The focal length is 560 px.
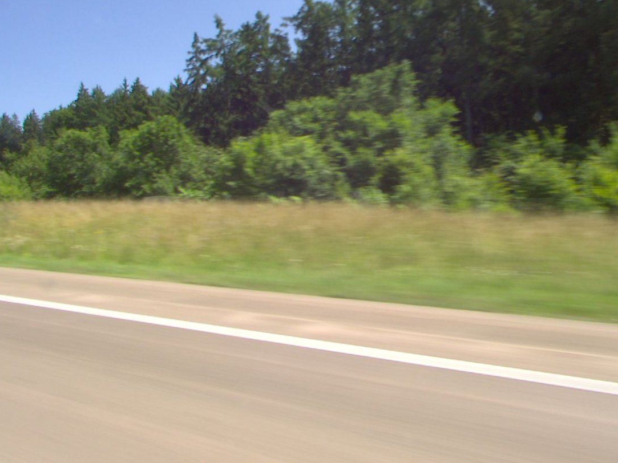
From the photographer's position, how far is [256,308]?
8396mm

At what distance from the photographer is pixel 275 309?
27.3 feet

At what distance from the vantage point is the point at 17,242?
63.2 ft

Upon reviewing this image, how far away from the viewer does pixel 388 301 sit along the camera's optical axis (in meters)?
8.92

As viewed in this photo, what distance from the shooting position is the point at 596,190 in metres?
21.3

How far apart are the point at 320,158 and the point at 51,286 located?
22545mm

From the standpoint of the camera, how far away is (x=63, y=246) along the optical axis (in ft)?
61.9

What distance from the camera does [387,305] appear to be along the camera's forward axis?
8.60 metres

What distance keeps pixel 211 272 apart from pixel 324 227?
440 cm

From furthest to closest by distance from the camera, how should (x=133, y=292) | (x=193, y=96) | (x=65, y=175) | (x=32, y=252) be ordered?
(x=193, y=96) > (x=65, y=175) > (x=32, y=252) > (x=133, y=292)

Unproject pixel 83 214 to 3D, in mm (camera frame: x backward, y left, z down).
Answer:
(-21767, 8653, -647)

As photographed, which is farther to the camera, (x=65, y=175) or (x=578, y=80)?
(x=65, y=175)

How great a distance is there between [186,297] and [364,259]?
5.19m

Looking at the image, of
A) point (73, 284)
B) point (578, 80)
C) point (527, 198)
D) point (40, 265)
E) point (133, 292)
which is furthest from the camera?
point (578, 80)

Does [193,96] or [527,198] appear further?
[193,96]

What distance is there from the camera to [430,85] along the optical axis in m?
51.3

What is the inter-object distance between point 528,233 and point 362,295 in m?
4.72

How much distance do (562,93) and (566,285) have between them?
128 ft

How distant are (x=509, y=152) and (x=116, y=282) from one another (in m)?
32.6

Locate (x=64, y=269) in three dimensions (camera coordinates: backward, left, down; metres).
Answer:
(-13.73, 5.87, 0.87)

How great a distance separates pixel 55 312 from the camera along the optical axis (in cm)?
818

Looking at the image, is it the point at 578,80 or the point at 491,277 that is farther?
the point at 578,80

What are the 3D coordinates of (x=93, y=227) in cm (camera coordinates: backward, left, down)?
(-1958, 742, -14)
